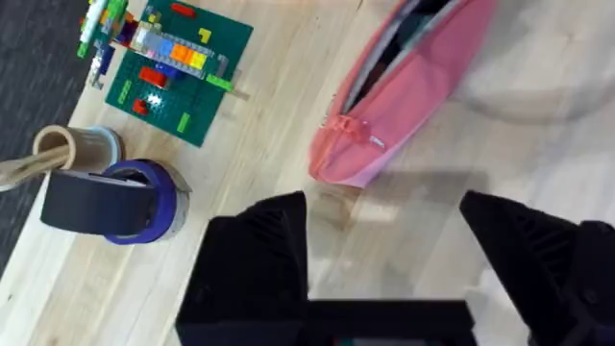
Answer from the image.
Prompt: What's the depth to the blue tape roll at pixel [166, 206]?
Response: 38.9 centimetres

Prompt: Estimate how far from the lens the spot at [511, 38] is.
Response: 35.4 centimetres

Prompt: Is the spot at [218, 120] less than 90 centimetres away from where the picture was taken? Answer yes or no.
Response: yes

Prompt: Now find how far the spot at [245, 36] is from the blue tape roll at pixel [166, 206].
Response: 22.3 centimetres

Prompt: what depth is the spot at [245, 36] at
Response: 42.7 centimetres

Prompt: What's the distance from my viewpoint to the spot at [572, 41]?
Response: 34.1 centimetres

